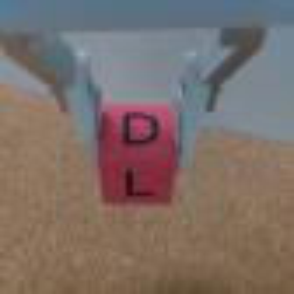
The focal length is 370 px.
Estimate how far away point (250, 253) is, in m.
0.304
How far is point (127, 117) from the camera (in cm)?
17.6
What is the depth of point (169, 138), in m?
0.171
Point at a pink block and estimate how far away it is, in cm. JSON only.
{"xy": [138, 152], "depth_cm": 16.7}
